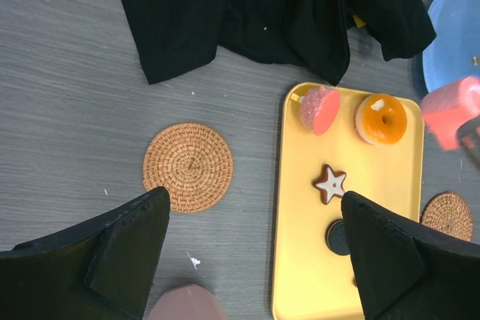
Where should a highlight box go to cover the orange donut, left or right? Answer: right
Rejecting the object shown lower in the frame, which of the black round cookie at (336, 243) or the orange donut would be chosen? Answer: the orange donut
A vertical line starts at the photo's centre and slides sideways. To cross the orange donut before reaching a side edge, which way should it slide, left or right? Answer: right
